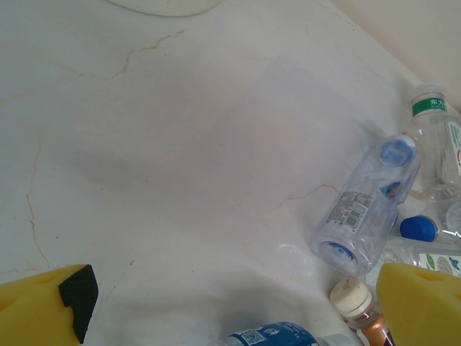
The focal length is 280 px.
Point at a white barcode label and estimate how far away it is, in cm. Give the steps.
Location: (351, 208)
Edge pixels: (336, 204), (363, 217)
Span in the image = sqrt((363 - 336)^2 + (217 - 204)^2) = 30 px
Real span ≈ 2.5 cm
Distance = focal length * real span / span in the image = 280 * 2.5 / 30 = 23.3 cm
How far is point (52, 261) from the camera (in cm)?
17.2
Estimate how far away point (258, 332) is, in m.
0.18
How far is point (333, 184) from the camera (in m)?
0.30
